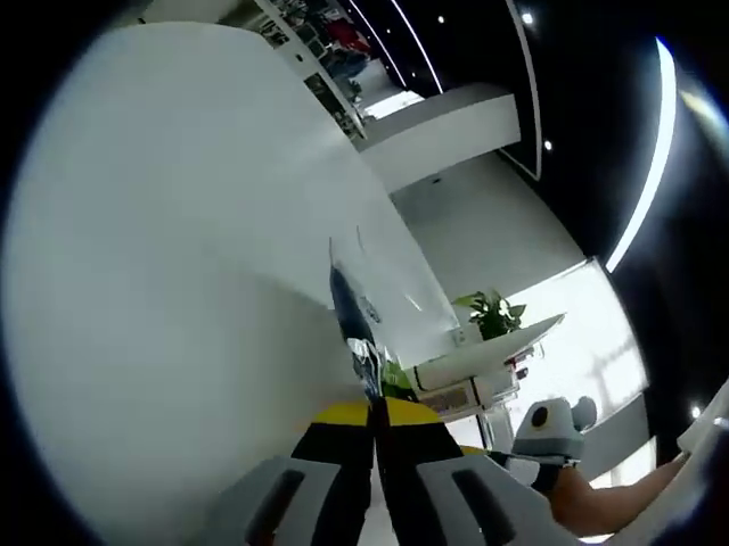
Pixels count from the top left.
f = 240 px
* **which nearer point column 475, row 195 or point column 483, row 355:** point column 483, row 355
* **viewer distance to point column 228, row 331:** 0.094 metres
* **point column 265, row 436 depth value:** 0.085 metres
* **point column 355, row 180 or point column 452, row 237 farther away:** point column 452, row 237
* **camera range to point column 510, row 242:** 2.435 metres
